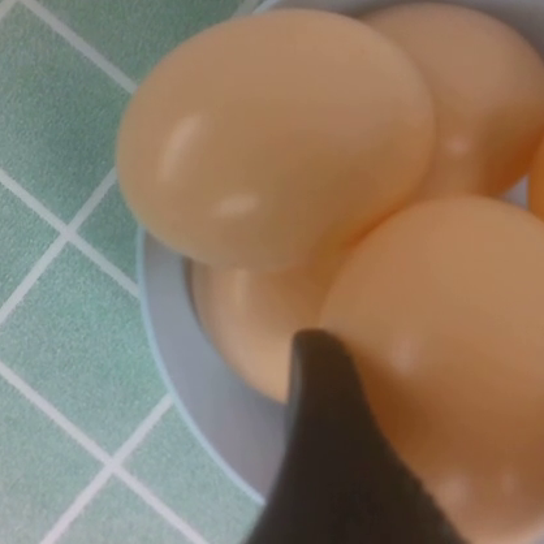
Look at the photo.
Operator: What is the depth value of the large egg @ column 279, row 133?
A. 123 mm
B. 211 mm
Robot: A
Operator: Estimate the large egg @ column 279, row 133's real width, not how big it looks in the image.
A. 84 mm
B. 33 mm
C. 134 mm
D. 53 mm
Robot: D
